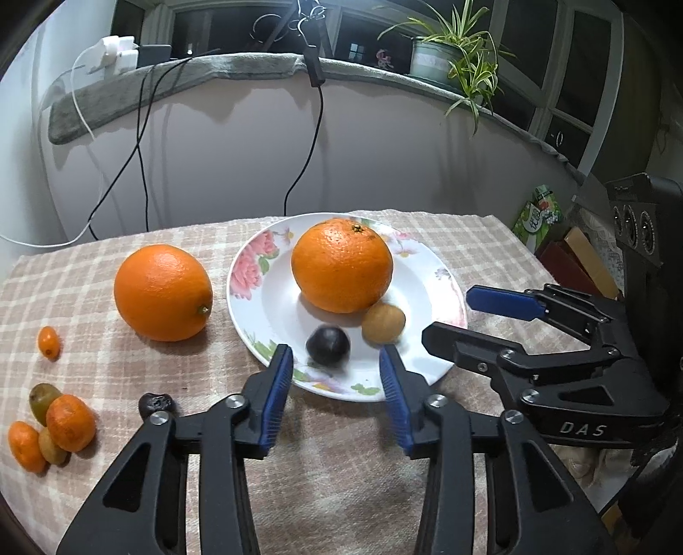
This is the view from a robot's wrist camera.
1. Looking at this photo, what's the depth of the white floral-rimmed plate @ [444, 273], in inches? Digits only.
8.4
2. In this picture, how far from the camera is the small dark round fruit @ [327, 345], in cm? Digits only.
14.4
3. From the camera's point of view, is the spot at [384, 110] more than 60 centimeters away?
no
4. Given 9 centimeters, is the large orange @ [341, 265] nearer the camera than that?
no
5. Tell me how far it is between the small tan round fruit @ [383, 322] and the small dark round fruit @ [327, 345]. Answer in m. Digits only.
0.044
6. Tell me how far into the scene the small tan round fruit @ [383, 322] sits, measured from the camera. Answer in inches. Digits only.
6.7
